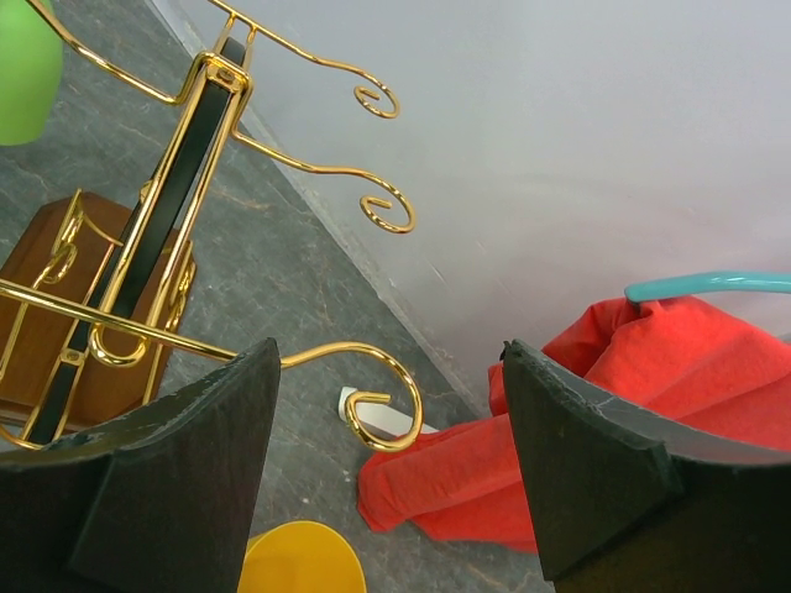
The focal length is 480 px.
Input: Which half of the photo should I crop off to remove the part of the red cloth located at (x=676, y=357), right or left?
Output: right
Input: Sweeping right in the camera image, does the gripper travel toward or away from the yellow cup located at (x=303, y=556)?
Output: away from
